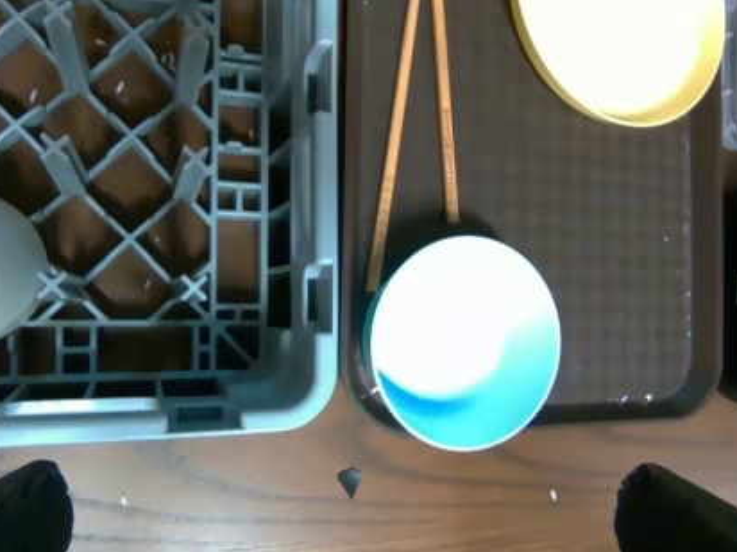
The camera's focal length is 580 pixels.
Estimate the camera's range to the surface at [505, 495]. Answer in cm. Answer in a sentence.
It's about 38.7 cm away.
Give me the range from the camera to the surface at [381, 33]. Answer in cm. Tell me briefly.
Estimated at 36.7 cm.
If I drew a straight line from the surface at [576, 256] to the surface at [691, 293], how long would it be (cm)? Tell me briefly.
roughly 11.0 cm
